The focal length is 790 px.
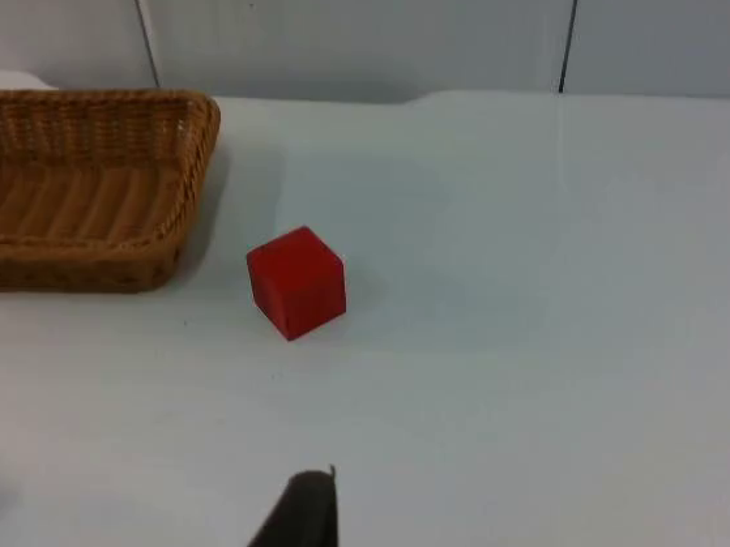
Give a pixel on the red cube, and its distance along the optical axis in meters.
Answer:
(297, 282), 0.520 meters

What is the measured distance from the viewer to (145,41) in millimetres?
779

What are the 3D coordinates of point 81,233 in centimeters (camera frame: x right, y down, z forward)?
(-21.8, -3.1, 62.0)

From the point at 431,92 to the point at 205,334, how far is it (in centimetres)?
35.7

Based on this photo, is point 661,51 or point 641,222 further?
point 661,51

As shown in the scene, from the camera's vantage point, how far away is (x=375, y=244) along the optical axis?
2.028 ft

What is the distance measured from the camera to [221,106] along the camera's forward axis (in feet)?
2.53

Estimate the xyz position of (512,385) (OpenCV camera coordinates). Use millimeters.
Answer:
(96, 73, 512)

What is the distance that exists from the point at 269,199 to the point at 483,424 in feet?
0.92

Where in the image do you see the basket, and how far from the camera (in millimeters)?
(79, 252), 529 millimeters

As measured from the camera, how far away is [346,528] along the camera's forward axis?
44.3cm

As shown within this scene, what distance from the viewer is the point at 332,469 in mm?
471

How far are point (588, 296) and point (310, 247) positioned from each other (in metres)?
0.20

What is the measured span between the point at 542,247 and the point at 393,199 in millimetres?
129

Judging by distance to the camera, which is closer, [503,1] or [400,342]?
[400,342]

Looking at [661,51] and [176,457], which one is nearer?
[176,457]

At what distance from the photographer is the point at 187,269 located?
60.4cm

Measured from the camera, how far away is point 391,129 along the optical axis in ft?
2.40

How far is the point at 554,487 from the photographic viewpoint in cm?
45.7
